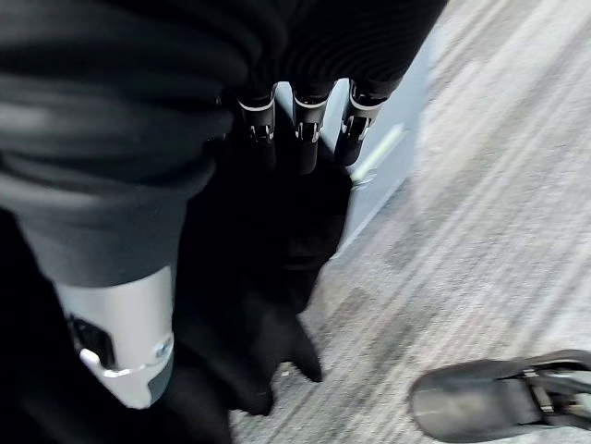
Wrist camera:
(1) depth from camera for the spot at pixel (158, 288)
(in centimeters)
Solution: The distance between the lens and the spot at pixel (158, 288) is 6.5 cm.
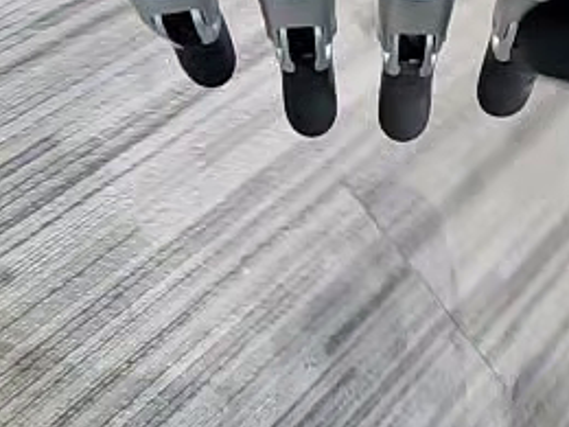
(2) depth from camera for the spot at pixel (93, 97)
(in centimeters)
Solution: The distance between the lens and the spot at pixel (93, 97) is 56.3 cm.
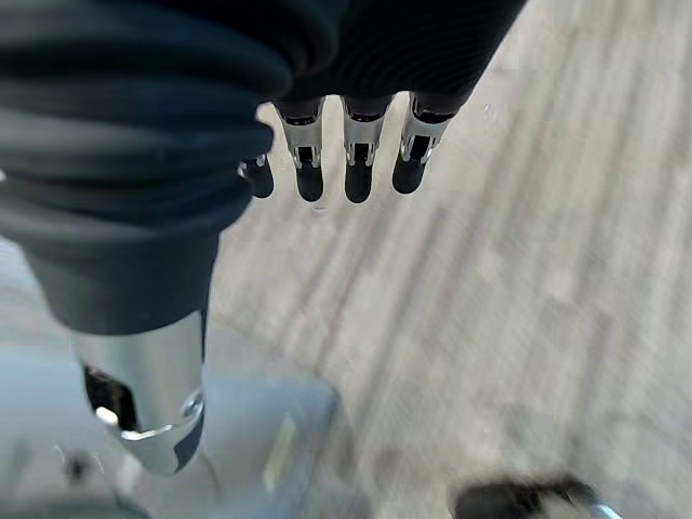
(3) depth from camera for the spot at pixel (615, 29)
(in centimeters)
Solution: The distance between the lens and the spot at pixel (615, 29) is 59.0 cm.
